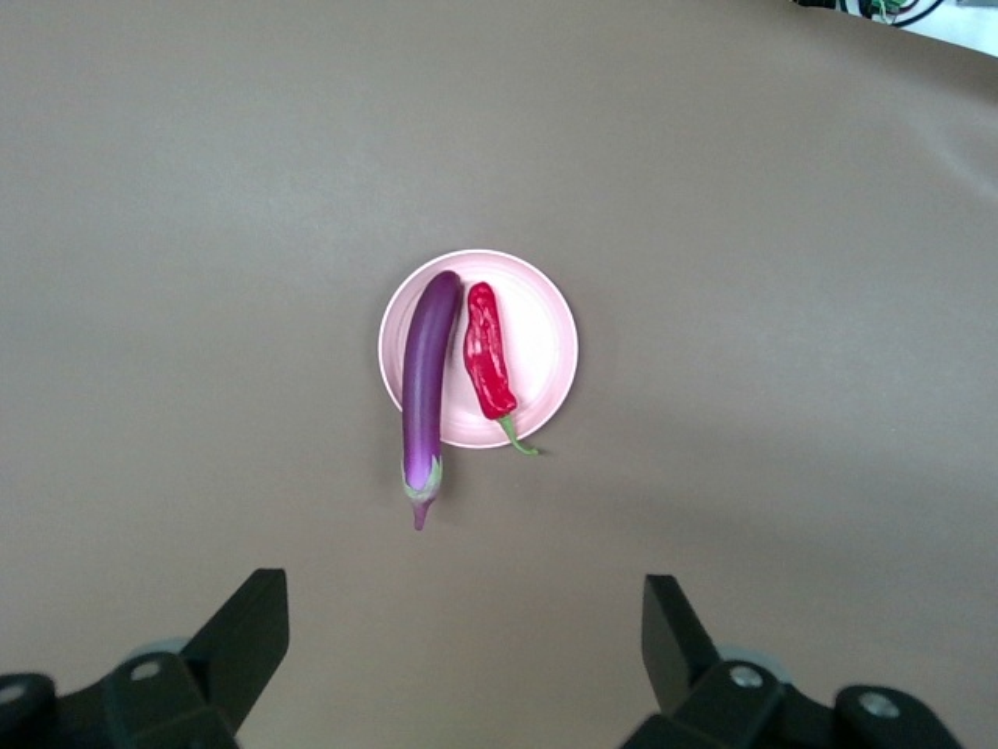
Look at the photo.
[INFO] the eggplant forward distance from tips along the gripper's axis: 413 mm
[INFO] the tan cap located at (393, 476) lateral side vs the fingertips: no tan cap in view
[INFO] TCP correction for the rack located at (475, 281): not visible
